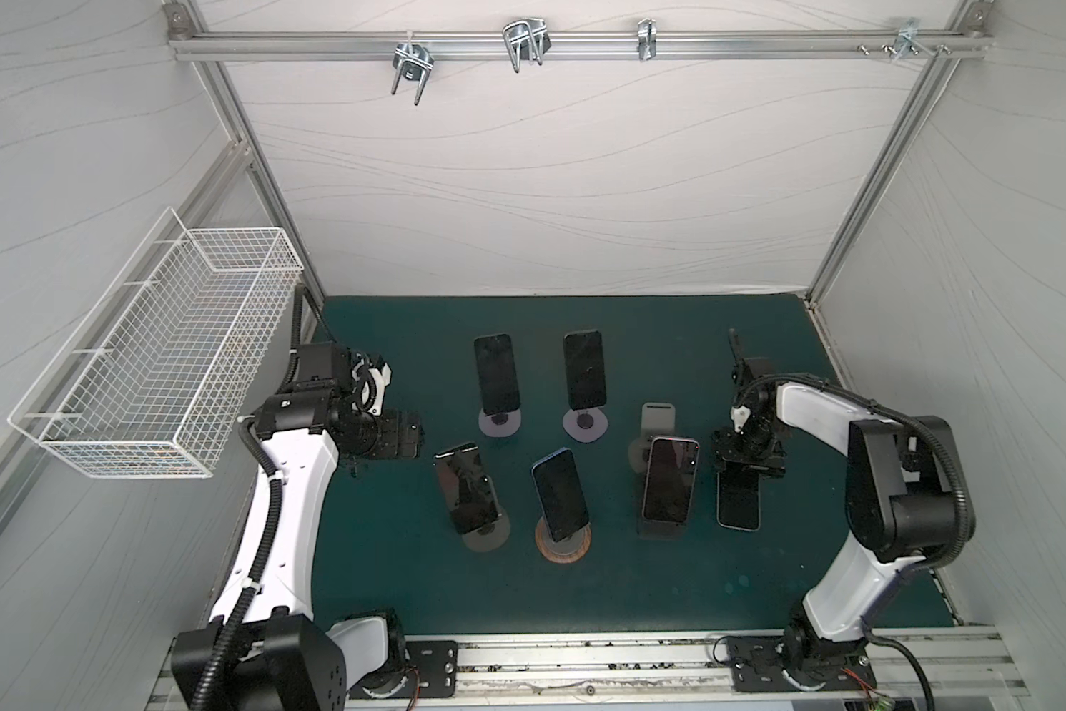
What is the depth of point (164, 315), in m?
0.73
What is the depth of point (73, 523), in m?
0.60
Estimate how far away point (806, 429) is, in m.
0.67
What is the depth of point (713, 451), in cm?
89.3
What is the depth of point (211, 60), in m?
0.84
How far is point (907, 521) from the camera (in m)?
0.49
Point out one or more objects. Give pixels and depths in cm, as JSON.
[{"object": "purple round phone stand", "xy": [585, 425], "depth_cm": 102.3}, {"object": "blue edged phone", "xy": [557, 483], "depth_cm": 78.4}, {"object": "grey round stand", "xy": [506, 425], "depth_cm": 102.3}, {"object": "dark grey round stand", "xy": [491, 537], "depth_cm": 87.9}, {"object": "small metal hook", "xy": [647, 43], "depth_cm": 80.8}, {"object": "white wire basket", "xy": [164, 373], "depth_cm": 70.4}]
